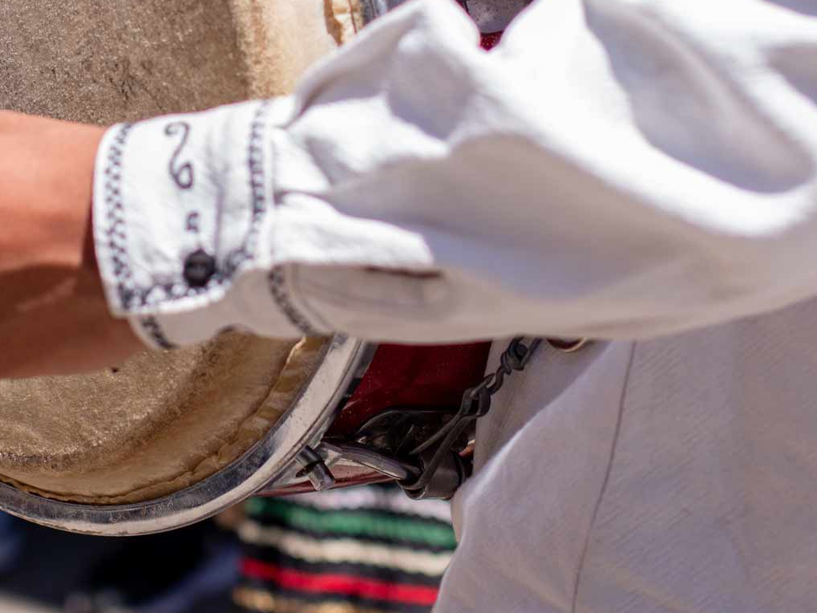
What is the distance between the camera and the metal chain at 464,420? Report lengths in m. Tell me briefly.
It's about 1.000 meters away.
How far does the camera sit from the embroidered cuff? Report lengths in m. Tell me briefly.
About 0.826 meters from the camera.
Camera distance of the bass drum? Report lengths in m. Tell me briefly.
It's about 0.979 meters away.
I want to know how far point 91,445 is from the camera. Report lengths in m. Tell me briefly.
The depth is 1.038 meters.
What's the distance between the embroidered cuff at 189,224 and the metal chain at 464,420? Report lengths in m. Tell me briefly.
Best guess: 0.229 meters.
